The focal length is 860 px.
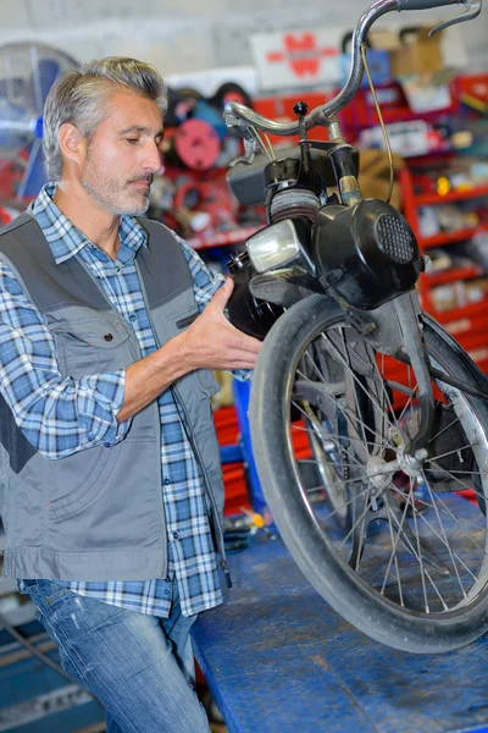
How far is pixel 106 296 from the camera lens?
1676mm

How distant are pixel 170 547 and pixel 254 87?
3742 millimetres

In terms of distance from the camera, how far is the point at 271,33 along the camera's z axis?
16.3ft

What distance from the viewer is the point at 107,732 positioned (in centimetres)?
183

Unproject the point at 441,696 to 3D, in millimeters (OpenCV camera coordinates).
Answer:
(288, 483, 1252)

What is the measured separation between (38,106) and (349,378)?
7.93 ft

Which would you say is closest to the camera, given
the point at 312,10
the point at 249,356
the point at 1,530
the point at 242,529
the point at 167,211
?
the point at 249,356

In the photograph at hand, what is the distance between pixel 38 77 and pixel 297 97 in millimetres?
1770

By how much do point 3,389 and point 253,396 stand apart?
1.66 feet

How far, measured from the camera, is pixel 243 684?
142 centimetres

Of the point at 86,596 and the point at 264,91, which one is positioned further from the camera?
the point at 264,91

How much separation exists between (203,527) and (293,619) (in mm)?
249

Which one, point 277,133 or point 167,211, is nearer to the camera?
point 277,133

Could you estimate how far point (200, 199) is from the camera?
4.45 metres

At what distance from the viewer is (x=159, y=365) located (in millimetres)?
1487

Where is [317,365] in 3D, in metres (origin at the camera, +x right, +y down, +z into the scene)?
(0.15, 0.00, 1.72)

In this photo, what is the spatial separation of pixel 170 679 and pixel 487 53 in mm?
5121

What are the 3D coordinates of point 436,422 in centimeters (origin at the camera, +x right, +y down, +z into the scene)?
(35, 10, 154)

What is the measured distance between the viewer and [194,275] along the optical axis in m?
1.92

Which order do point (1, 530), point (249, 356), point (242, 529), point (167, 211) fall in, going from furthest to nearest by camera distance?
point (167, 211) > point (1, 530) > point (242, 529) > point (249, 356)

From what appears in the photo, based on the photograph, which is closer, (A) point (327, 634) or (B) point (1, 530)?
(A) point (327, 634)

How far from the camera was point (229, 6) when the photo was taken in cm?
500

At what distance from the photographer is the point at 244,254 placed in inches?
59.7
